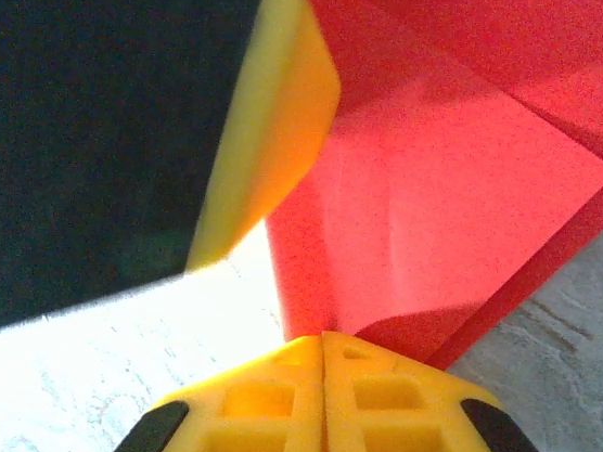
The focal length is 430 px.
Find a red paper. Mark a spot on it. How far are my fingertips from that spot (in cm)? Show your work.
Where the fingertips would meet: pixel (326, 355), depth ≈ 9.3 cm
Red paper: pixel (439, 184), depth ≈ 7.7 cm
Ahead = object depth - fingertip depth = 7.7 - 9.3 = -1.6 cm
Right of the fingertips ≈ 2.1 cm
Down from the fingertips ≈ -3.7 cm
Straight-line distance = √(ahead² + right² + down²) = √((-1.6)² + 2.1² + (-3.7)²) = 4.5 cm
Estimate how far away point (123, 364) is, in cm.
12.7
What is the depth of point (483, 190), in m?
0.07
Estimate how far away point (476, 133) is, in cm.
7.3
